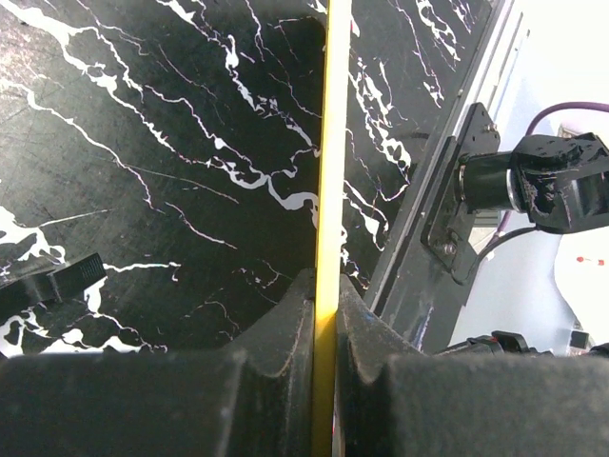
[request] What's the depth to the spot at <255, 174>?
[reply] 0.282 m from the camera.
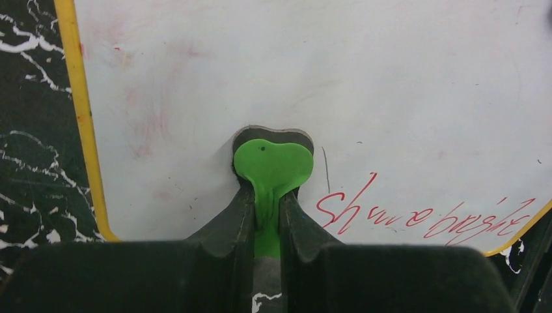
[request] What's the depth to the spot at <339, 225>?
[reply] 0.175 m from the camera.
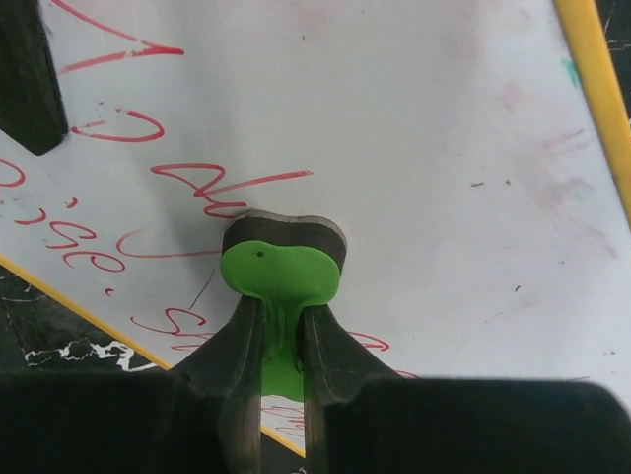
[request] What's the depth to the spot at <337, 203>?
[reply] 0.130 m from the camera.
